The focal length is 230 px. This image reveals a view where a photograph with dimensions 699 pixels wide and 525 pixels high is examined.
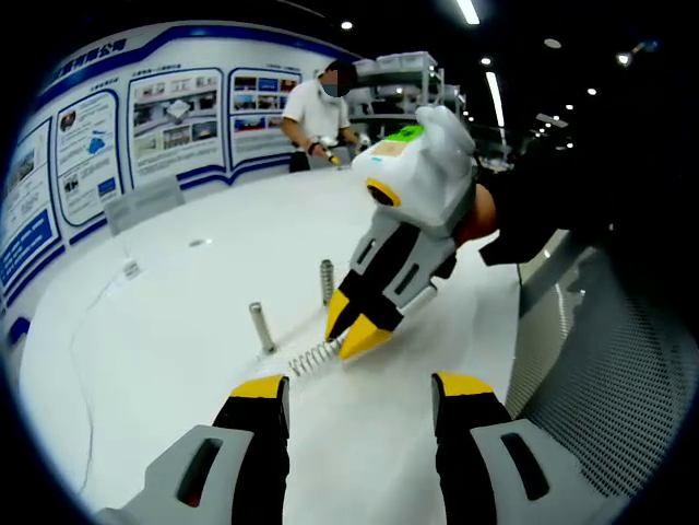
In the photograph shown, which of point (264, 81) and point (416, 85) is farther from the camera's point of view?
point (416, 85)

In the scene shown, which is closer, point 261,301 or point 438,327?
point 438,327

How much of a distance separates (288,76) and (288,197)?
7.916 ft

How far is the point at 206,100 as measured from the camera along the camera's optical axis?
1.389 meters

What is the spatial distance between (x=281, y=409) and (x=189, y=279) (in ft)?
1.153

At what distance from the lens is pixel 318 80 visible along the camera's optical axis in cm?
111.4

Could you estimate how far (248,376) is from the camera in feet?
0.608

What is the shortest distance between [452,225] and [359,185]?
82.8 cm

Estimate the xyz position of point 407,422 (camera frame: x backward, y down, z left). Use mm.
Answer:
(-153, 124, -42)

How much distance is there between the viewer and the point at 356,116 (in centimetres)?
229.4

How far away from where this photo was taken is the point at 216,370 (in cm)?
18.6

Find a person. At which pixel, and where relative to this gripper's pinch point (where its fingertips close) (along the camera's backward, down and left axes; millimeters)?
[321, 115], offset (-1125, -1039, 221)

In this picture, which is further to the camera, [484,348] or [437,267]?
[484,348]

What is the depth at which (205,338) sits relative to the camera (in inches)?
8.60

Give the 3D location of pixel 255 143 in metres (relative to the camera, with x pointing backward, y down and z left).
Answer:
(-2.069, -1.345, 1.085)

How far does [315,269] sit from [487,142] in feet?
15.500

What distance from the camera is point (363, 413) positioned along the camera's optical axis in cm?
16.2

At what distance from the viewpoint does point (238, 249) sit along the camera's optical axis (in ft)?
1.327
